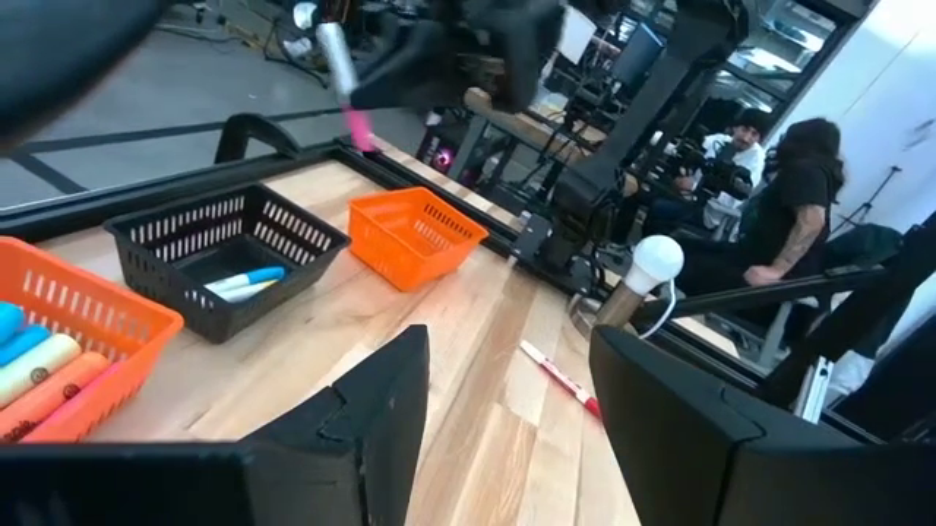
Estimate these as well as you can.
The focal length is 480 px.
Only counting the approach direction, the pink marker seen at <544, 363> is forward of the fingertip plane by 34.4cm.
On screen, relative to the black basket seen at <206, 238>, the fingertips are lower.
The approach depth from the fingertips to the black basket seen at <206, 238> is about 29.4cm.
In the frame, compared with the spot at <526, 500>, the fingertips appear higher.
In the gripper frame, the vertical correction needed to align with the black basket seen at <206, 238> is 6.0cm down.
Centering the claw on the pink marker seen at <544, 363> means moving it 6.7cm right and 21.3cm down.
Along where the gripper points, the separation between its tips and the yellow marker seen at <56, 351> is 13.2cm.
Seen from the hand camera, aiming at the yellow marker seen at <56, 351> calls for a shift down.
